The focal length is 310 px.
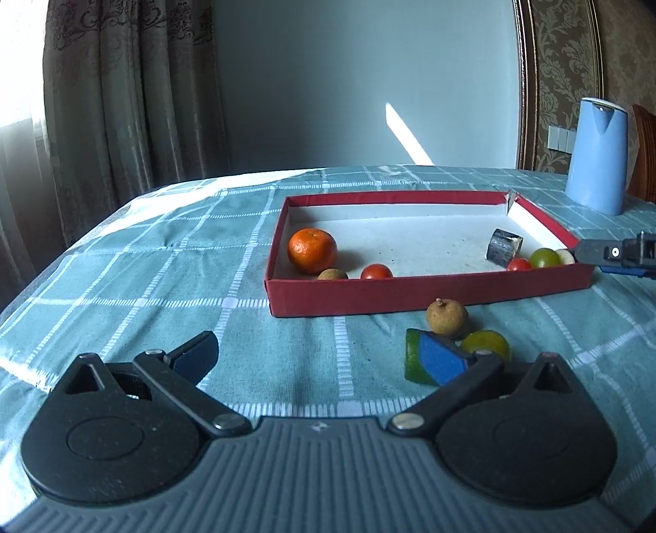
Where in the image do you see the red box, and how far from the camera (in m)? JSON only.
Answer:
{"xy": [410, 301], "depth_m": 0.218}

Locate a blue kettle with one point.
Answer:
[596,158]

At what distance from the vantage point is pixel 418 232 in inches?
13.44

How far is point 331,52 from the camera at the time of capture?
1001 mm

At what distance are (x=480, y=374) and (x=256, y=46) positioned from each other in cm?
137.7

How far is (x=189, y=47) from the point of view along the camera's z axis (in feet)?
3.01

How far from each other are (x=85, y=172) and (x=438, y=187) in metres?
0.91

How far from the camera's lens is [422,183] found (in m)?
0.52

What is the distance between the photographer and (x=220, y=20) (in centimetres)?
99.1

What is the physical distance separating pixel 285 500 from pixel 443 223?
1.219 feet

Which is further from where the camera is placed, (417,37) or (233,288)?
(417,37)

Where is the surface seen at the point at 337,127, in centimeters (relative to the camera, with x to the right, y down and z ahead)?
(7.0, -53.2, 114.5)

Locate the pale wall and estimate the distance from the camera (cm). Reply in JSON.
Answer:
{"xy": [328, 82], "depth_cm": 106.3}

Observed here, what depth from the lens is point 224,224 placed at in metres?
0.40

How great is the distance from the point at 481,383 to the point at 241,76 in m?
1.38

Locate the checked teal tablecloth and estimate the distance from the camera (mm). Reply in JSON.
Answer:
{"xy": [164, 262], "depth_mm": 314}

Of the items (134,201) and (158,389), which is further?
(134,201)

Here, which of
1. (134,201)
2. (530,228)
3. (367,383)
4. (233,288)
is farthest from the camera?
(134,201)

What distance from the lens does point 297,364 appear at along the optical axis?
185mm

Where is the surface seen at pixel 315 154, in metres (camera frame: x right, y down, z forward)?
(-0.017, -0.441, 1.221)

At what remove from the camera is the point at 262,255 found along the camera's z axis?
319mm
